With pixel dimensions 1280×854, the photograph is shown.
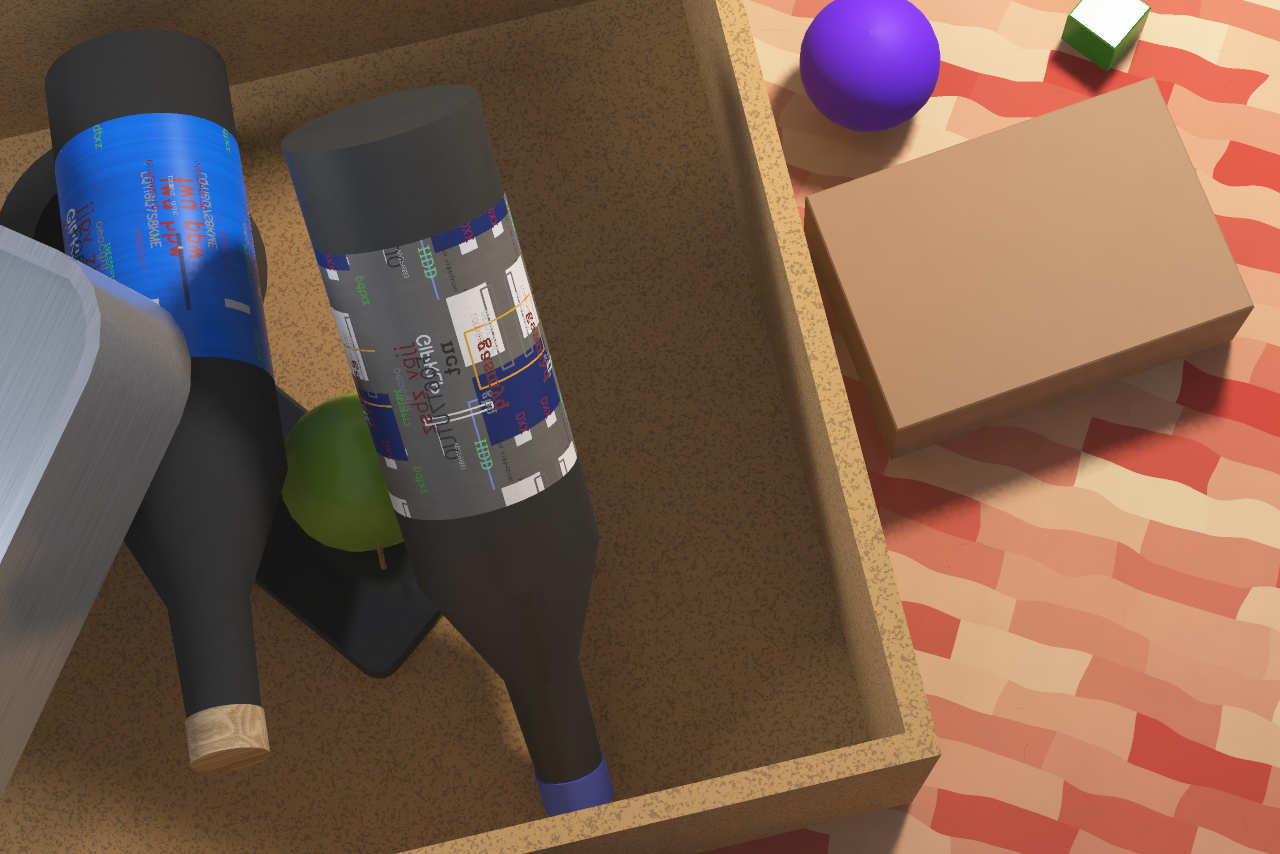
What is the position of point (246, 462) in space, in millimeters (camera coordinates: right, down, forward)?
(-152, 14, 923)

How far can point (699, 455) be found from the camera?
1050 mm

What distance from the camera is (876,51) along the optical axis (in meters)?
1.031

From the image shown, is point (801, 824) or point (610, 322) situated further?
point (610, 322)

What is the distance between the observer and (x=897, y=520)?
104.1 cm

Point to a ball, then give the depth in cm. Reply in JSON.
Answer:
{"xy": [869, 63], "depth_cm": 103.2}

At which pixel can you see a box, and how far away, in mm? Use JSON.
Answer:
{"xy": [1024, 267], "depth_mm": 1015}

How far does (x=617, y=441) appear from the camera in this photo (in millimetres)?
1053

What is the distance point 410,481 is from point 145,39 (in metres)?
0.222

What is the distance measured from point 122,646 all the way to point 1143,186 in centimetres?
48.3

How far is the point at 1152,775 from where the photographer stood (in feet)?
3.308

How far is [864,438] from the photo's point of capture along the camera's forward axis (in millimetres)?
1051

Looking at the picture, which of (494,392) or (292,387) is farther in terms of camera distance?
(292,387)

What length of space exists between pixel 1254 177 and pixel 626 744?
1.242 feet

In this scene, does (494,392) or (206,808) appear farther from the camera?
(206,808)

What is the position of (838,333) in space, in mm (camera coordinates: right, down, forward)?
(88, -42, 1064)

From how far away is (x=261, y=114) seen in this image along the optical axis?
1100 mm

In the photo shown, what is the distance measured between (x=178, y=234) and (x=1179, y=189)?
1.378 feet

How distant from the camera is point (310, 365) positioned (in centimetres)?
106.9
